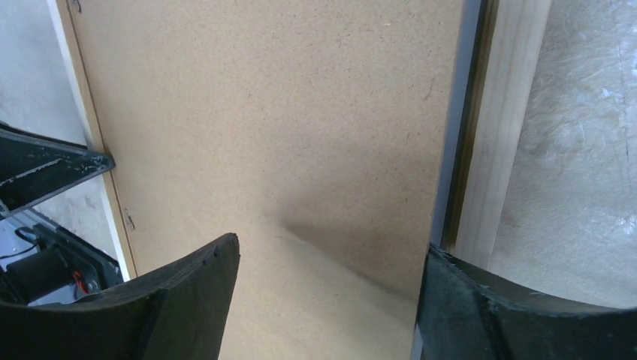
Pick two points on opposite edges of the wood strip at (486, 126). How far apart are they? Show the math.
True span ≈ 1.9 cm
Edges: (469, 123), (519, 134)
Apparent span = √((519 − 469)² + (134 − 123)²) = 51 px
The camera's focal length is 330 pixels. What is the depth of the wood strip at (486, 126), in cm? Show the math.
Distance = focal length × true span ÷ apparent span = 330 × 1.9 ÷ 51 = 12.3 cm
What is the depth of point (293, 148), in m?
0.148
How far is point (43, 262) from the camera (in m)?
0.455
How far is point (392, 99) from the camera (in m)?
0.109
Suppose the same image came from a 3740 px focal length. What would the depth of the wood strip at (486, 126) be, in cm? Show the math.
Distance = focal length × true span ÷ apparent span = 3740 × 1.9 ÷ 51 = 139.3 cm
